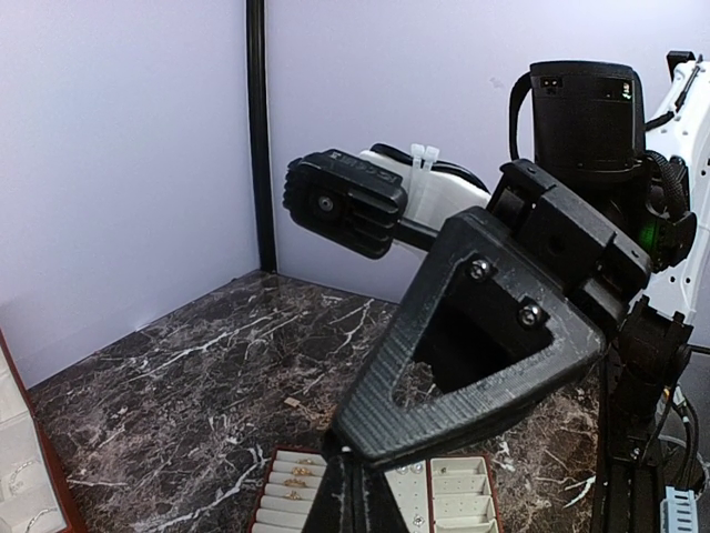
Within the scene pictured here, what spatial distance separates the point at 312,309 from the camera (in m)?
0.67

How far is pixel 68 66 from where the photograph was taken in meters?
0.42

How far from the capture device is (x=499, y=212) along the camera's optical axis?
12.5cm

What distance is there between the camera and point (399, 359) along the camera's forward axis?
9.7cm

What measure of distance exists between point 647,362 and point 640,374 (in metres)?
0.03

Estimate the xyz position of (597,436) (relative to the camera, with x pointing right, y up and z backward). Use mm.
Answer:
(294, -196, -347)

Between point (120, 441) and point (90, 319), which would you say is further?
point (90, 319)

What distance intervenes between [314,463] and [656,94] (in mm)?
671

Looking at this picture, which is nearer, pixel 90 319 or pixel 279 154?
pixel 90 319

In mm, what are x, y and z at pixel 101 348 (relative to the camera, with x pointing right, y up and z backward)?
(-430, -140, -567)

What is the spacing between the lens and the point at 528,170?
11.5 centimetres

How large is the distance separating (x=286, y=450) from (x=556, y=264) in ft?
1.07

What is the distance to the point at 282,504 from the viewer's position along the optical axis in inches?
11.28

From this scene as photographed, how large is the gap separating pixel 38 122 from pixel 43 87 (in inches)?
2.18

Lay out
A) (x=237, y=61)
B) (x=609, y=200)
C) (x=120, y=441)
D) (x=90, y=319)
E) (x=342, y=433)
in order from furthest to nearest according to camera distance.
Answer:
(x=237, y=61) > (x=90, y=319) > (x=120, y=441) > (x=609, y=200) > (x=342, y=433)

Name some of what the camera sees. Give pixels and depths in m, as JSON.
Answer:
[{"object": "tray", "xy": [467, 494], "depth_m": 0.297}]

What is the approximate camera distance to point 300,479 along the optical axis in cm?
31.5

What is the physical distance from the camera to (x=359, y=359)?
1.742 ft
